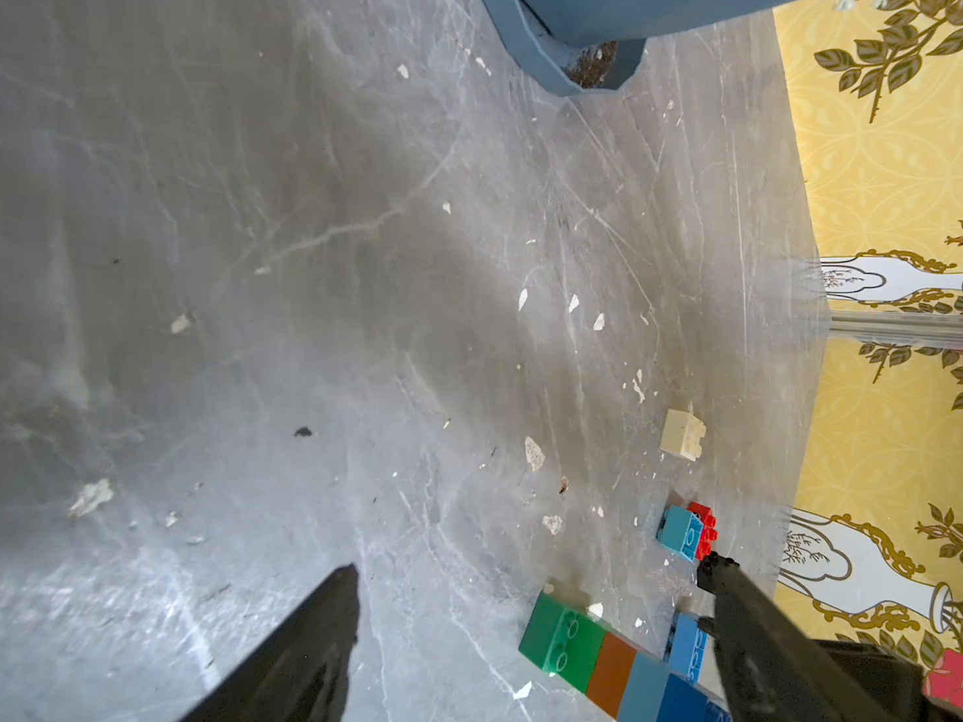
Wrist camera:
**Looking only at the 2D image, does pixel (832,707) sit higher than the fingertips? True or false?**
False.

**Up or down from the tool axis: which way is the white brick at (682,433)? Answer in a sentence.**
To aim directly at the white brick at (682,433), the end effector must shift, in its own frame, down.

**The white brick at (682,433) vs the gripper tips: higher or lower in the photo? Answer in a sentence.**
In the photo, the white brick at (682,433) appears higher than the gripper tips.

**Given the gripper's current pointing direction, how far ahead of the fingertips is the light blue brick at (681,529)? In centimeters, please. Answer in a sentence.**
Moving straight along its axis, the tool tip reaches the level of the light blue brick at (681,529) after 19.3 cm.

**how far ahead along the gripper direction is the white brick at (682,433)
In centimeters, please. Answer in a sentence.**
The approach-axis offset between the TCP and the white brick at (682,433) is 21.9 cm.

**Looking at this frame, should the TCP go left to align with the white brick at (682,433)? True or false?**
false

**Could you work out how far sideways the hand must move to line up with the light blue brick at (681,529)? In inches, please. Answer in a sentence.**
The side-to-side move that centers the gripper on the light blue brick at (681,529) is 4.9 in to the right.

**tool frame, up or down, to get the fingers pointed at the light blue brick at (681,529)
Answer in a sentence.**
In gripper coordinates, the vertical direction toward the light blue brick at (681,529) is down.

